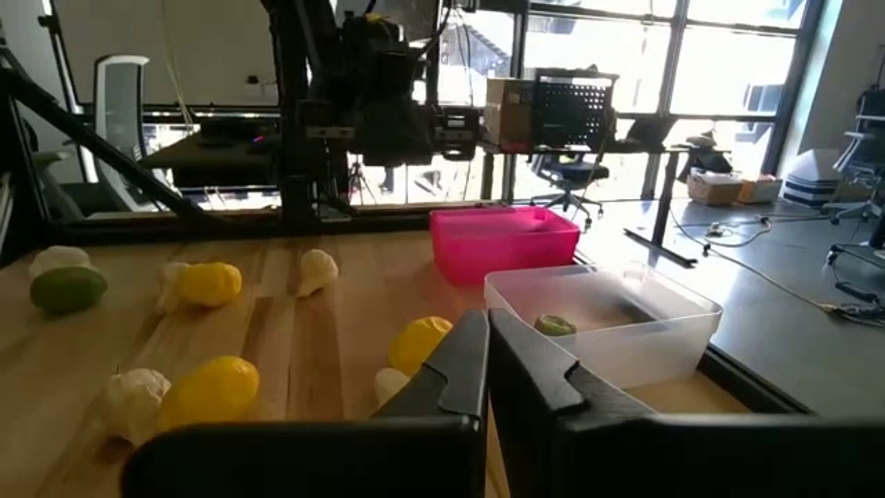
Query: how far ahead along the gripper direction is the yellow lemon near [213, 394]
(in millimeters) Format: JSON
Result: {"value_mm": 150}
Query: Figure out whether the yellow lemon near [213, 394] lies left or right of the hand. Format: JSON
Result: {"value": "left"}
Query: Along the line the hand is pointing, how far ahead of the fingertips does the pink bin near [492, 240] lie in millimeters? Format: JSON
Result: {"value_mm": 426}
